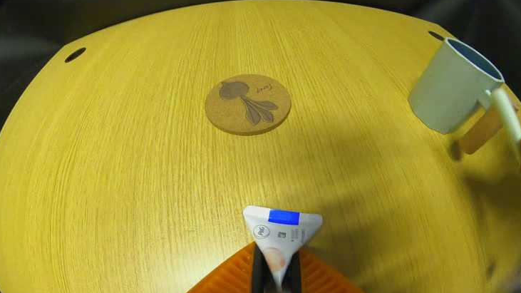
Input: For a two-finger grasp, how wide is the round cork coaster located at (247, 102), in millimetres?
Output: approximately 83 millimetres
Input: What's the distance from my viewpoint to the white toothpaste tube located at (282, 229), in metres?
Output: approximately 0.129 metres
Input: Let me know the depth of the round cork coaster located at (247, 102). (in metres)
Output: approximately 0.207 metres
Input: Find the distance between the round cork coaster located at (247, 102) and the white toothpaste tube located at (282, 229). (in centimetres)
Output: approximately 13.8 centimetres
